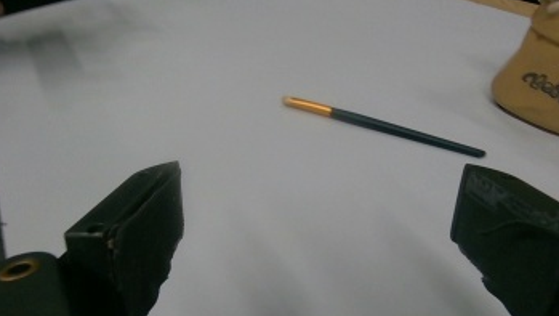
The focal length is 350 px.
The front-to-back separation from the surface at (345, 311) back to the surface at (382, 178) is six centimetres.
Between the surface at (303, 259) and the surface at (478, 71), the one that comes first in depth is the surface at (303, 259).
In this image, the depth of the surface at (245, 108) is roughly twenty-nine centimetres.
